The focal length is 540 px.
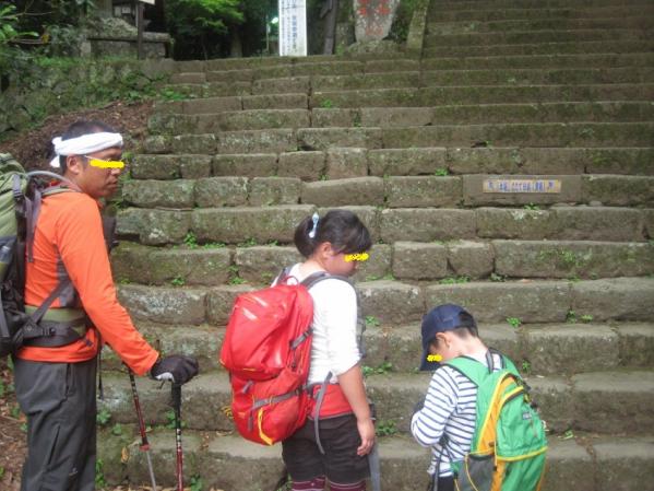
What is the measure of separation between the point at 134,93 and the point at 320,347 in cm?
608

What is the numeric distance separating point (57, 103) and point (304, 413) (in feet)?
20.5

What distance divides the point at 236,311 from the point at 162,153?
13.2 feet

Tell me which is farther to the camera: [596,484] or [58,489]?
[596,484]

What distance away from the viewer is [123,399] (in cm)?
351

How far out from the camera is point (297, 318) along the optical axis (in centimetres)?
198

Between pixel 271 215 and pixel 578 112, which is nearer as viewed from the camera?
pixel 271 215

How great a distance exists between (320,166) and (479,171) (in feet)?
4.97

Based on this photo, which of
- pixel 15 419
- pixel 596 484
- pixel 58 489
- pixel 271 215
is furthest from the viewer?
pixel 271 215

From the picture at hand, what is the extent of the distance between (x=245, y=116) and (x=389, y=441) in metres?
3.97

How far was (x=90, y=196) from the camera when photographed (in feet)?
7.49

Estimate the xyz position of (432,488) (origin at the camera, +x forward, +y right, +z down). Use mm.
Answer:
(2176, 428, 980)

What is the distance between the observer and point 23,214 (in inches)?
83.0

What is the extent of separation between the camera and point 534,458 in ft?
6.29

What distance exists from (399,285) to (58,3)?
20.8 feet

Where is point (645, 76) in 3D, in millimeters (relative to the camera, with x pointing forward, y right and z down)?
(6320, 3743, -1987)

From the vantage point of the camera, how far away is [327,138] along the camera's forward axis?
555 cm

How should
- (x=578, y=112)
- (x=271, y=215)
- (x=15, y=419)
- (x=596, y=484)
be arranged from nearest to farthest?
(x=596, y=484) < (x=15, y=419) < (x=271, y=215) < (x=578, y=112)

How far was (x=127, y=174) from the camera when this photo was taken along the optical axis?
5.30 metres

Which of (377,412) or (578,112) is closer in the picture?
(377,412)

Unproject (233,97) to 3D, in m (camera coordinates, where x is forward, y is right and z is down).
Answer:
(6.45, -1.13, -1.77)

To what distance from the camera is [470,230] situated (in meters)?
4.54

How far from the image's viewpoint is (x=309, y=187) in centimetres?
491
